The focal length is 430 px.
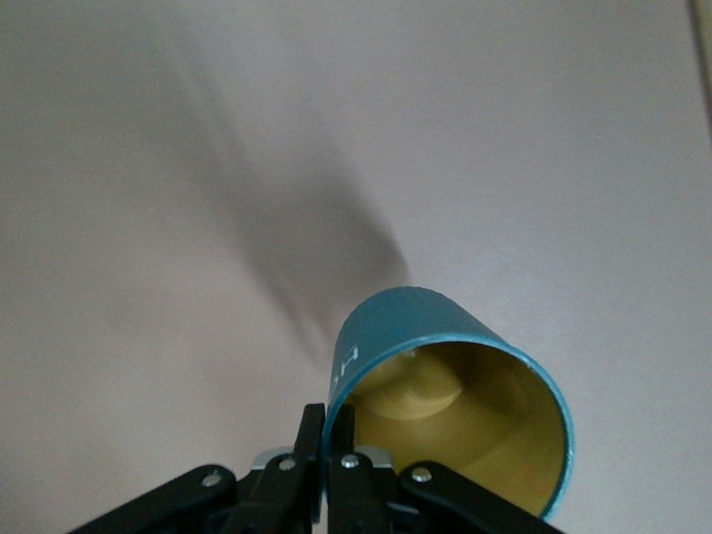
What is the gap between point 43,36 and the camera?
0.862ft

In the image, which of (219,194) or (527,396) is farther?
(219,194)

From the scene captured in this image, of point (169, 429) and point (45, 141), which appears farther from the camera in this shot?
point (169, 429)

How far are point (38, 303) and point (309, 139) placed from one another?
8.58 inches

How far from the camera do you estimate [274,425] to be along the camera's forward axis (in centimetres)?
31.6

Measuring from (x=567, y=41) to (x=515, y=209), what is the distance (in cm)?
10.8

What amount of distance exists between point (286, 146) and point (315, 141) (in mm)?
19

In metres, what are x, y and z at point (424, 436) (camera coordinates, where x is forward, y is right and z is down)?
(0.204, 0.031, 0.080)

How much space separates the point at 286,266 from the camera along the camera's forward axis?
29.2cm

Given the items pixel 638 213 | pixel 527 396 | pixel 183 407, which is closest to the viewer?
pixel 527 396

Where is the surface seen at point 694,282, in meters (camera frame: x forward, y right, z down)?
(0.300, 0.236, 0.009)

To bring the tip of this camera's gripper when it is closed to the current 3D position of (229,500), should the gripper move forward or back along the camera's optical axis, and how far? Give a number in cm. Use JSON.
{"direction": "back", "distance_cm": 5.7}

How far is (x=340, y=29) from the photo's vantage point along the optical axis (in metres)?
0.265

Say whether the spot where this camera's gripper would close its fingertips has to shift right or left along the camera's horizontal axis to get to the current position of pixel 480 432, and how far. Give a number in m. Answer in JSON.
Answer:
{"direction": "right", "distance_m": 0.064}

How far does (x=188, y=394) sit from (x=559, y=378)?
26.9cm

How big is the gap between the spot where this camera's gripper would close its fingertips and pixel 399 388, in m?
0.065

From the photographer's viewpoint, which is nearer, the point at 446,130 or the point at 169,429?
the point at 446,130

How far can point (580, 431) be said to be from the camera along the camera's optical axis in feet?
1.057

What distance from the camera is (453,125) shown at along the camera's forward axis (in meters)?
0.277

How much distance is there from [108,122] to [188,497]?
0.256 meters

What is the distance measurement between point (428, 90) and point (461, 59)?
0.027m

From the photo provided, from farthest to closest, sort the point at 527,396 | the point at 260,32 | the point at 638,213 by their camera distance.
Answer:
the point at 638,213 → the point at 260,32 → the point at 527,396

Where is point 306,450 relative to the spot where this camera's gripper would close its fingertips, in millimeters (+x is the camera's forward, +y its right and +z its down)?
(-37, -5, -6)

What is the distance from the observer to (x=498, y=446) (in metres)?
0.174

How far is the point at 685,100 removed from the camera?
0.274 metres

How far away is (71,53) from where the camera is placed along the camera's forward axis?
265 mm

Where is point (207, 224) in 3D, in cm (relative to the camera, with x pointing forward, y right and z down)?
(28.6, -10.1, -3.0)
